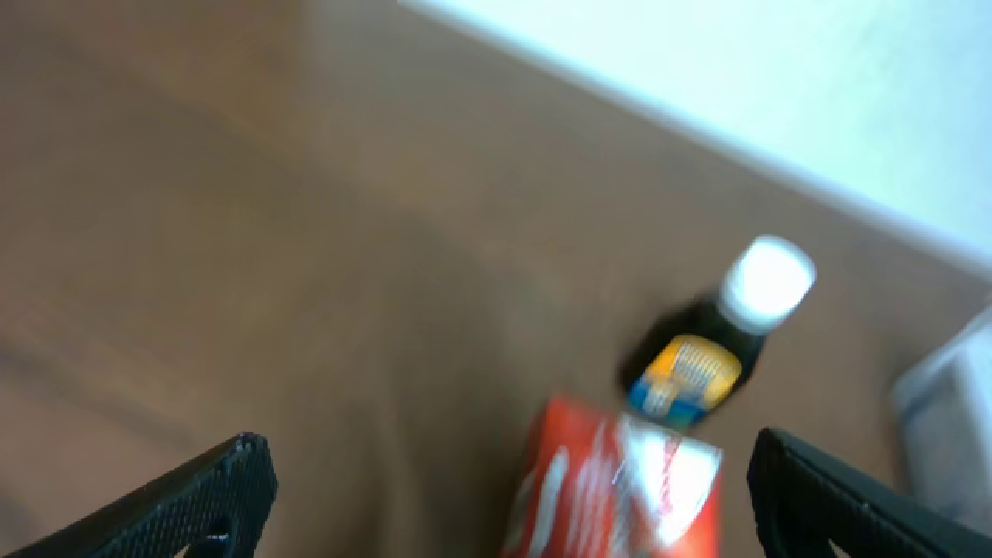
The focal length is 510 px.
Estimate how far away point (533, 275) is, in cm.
33.5
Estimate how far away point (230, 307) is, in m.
0.260
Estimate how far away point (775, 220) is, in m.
0.473
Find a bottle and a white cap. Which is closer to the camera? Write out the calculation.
Bottle: pixel (690, 363), depth ~ 24.4 cm
White cap: pixel (769, 279), depth ~ 20.9 cm
Comparison: 20.9 < 24.4
Answer: white cap
